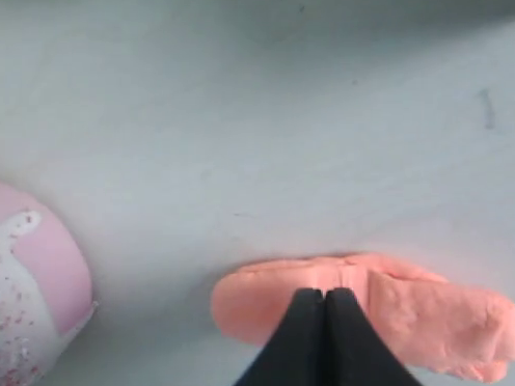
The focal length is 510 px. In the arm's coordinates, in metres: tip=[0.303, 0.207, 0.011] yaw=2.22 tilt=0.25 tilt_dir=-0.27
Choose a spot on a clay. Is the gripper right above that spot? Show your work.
Clay: at (436, 320)
Where the gripper would land: (337, 281)
Offset right in the picture: about 0.025 m
Offset up in the picture: about -0.002 m
Picture right, in the arm's axes = (cos(yaw), sin(yaw)) = (cos(2.22), sin(2.22)) = (-0.605, 0.797)
Picture up, in the arm's axes = (-sin(yaw), cos(yaw)) = (-0.797, -0.605)
Move = offset right * picture right + offset up * picture up = 0.025 * (-0.605, 0.797) + (-0.002) * (-0.797, -0.605) = (-0.014, 0.021) m
Target = tip + move = (0.303, 0.207) + (-0.014, 0.021) = (0.289, 0.228) m
Distance to move = sqrt((-0.014)^2 + 0.021^2) = 0.025 m
Lined up (within 0.02 m)? 0.025 >= 0.02, so no
